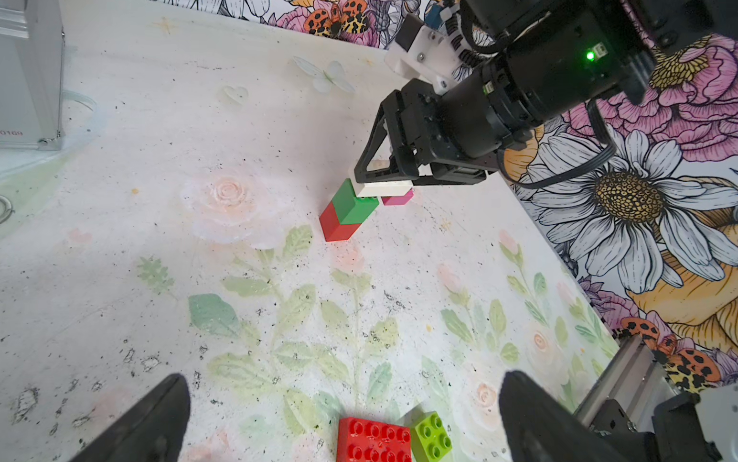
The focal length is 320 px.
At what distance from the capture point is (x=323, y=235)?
385 millimetres

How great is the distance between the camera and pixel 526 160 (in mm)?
747

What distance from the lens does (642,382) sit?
1.882ft

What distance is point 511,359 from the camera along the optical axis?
44.5cm

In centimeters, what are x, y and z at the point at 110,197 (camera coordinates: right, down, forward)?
(-23.9, -2.9, 28.1)

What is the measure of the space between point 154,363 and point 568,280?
651 mm

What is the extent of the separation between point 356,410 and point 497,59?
0.983 ft

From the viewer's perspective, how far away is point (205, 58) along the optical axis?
1.400ft

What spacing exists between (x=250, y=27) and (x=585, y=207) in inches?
27.92

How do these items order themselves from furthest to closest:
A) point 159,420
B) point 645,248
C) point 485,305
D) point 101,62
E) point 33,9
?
point 645,248 > point 485,305 > point 101,62 > point 33,9 > point 159,420

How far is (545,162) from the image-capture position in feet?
2.359

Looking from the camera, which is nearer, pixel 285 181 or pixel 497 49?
pixel 497 49

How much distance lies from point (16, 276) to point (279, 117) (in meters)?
0.317

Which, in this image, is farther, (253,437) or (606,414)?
(606,414)

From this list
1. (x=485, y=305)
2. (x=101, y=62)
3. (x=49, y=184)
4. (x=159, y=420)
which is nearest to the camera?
(x=159, y=420)

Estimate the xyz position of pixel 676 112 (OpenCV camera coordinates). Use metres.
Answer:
(0.501, -0.184, 0.550)

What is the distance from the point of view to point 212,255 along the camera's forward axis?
1.003ft

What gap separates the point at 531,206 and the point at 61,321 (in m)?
0.794

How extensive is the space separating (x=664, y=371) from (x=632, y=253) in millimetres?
201

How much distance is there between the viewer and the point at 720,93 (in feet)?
1.678

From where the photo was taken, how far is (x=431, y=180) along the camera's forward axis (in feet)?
1.022

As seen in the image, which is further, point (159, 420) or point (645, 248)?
point (645, 248)

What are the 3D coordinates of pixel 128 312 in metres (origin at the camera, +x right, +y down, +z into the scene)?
(-0.193, 0.061, 0.250)
